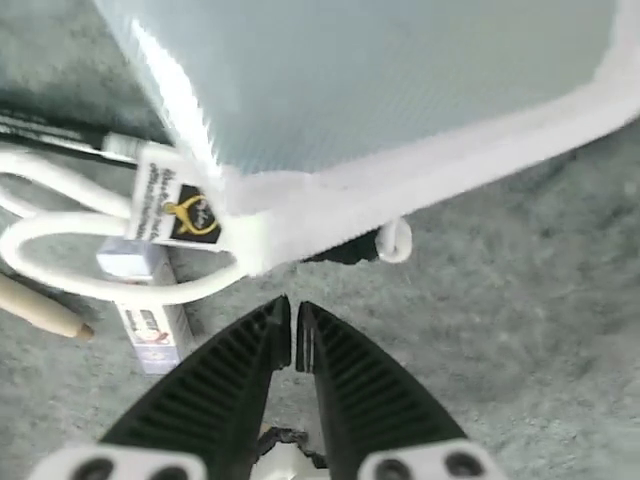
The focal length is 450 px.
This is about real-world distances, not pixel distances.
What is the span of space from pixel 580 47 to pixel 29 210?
0.166 m

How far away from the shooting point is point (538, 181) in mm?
138

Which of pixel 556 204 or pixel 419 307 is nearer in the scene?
pixel 556 204

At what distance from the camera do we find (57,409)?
0.678 ft

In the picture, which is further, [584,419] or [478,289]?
[584,419]

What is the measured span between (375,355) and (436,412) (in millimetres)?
20

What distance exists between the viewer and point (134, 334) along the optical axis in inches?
6.38

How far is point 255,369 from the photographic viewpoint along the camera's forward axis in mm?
102

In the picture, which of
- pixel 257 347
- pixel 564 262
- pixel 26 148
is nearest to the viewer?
pixel 257 347

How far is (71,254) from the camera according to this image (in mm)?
158

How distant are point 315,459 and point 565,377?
0.124m

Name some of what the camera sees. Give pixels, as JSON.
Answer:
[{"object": "pouch", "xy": [400, 90]}]

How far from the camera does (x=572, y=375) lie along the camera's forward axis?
0.607 ft

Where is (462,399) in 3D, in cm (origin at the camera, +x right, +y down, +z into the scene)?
(5.7, 6.8, 19.4)

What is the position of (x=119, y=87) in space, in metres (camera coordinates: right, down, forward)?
(-0.058, -0.042, 0.125)

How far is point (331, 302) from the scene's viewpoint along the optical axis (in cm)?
16.7

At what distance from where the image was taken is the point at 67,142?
125 millimetres

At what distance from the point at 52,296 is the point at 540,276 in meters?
0.177
